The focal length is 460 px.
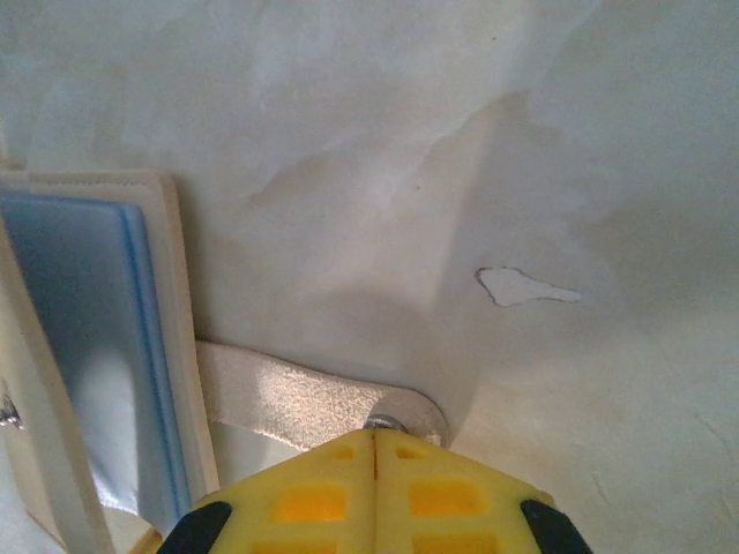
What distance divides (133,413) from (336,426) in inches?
2.16

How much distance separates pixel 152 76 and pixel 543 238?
88 mm

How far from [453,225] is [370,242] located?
1.7cm

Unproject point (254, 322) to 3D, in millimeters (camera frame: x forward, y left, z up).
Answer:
(105, 27, -9)

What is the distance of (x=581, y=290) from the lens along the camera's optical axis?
7.2cm

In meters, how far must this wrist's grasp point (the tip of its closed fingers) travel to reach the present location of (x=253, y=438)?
0.04

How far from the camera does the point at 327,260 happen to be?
92 mm

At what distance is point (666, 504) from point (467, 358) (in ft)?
0.13

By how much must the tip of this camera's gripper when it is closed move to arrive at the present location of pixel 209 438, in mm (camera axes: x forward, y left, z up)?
(24, 42, -5)

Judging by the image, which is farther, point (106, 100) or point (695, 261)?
point (106, 100)

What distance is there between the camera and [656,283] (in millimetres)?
67

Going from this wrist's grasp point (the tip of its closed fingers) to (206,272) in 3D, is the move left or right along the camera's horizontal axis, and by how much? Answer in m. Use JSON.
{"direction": "left", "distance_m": 0.039}

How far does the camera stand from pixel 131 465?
124 mm

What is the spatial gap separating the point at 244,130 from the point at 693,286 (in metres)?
0.08

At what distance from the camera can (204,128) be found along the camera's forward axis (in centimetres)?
9.6

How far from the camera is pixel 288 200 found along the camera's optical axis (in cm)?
9.2

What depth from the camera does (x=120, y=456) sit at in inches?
4.94

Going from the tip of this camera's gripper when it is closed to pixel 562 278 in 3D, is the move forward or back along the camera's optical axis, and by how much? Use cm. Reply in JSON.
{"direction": "back", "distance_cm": 2.1}

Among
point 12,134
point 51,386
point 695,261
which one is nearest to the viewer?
point 695,261

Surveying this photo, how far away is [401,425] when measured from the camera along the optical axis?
9.1cm

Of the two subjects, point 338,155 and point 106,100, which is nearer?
point 338,155

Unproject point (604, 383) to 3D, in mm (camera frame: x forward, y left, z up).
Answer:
(74, -39, -17)

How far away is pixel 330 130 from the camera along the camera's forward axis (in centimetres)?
8.3

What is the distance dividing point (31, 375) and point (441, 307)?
0.275 ft

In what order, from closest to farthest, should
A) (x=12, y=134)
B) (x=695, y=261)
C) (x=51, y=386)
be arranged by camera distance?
(x=695, y=261) → (x=51, y=386) → (x=12, y=134)

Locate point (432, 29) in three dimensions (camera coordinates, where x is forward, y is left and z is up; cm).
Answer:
(7.1, -1.0, 4.0)

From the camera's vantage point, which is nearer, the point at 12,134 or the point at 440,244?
the point at 440,244
